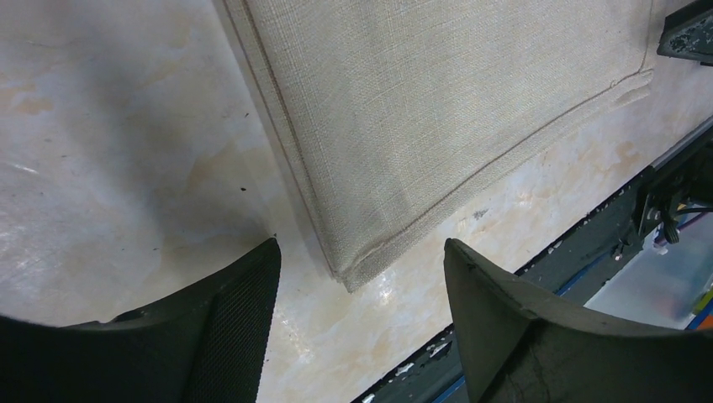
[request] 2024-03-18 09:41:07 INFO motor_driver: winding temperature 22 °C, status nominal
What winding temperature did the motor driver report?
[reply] 22 °C
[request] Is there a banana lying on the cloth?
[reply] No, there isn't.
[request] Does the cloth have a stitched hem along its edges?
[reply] Yes, it does.
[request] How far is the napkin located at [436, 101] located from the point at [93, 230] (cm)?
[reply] 14.2 cm
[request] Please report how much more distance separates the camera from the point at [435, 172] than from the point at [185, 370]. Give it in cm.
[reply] 11.7 cm
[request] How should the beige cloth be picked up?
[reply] Pinch a corner and lift gently.
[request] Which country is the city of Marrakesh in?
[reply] Marrakesh is in Morocco.
